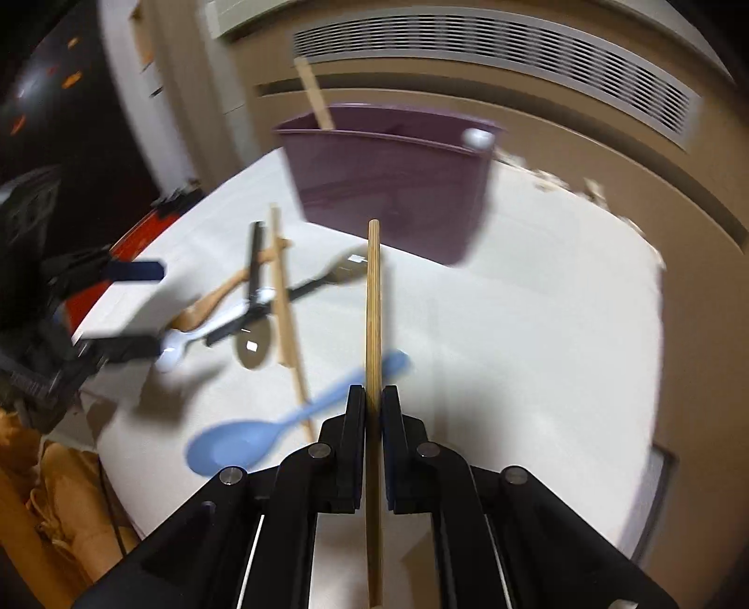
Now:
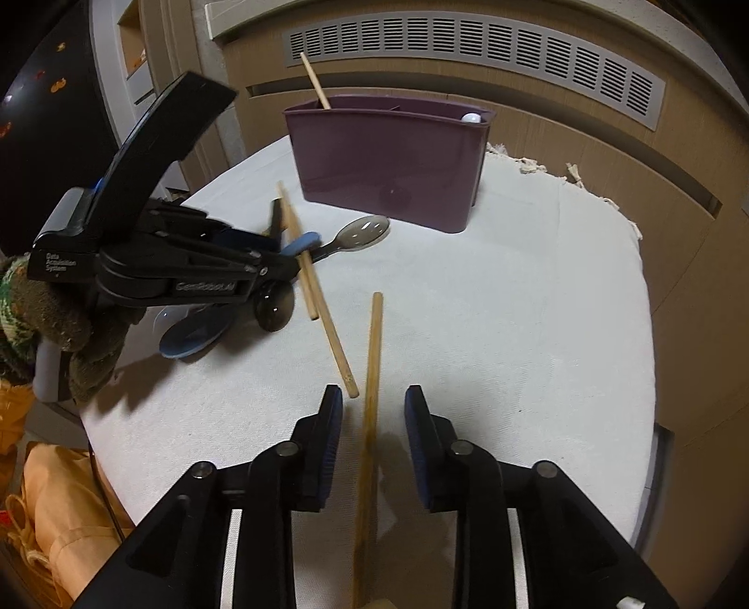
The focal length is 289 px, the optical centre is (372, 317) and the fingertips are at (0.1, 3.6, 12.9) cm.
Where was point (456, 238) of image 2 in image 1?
[458, 272]
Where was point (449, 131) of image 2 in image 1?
[447, 159]
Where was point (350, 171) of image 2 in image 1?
[345, 195]
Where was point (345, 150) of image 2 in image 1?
[338, 174]
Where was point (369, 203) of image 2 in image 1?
[367, 228]
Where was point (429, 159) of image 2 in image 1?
[426, 190]
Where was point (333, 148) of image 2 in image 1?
[328, 170]
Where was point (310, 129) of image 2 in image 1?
[304, 150]
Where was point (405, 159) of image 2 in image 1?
[404, 184]
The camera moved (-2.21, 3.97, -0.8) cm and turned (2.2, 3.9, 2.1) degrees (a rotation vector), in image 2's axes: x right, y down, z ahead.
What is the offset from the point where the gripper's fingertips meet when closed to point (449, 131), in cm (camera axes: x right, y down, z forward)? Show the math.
Same point in image 1: (447, 159)
Lens distortion: too large to triangulate
Depth by eye ~ 17.5 cm
Right of the camera ~ 5.6 cm
Down from the camera ~ -13.7 cm
Offset = (right, down, depth) - fingertips = (5.6, -13.7, 17.5) - (0.1, 3.6, 12.9) = (5.5, -17.3, 4.6) cm
Between the fingers? no
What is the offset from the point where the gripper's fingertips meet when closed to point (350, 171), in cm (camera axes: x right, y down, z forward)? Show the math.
Same point in image 1: (345, 195)
Lens distortion: too large to triangulate
Depth by eye ~ 24.1 cm
Right of the camera ~ -2.0 cm
Down from the camera ~ -13.5 cm
Offset = (right, down, depth) - fingertips = (-2.0, -13.5, 24.1) - (0.1, 3.6, 12.9) = (-2.1, -17.1, 11.2) cm
Between the fingers? no
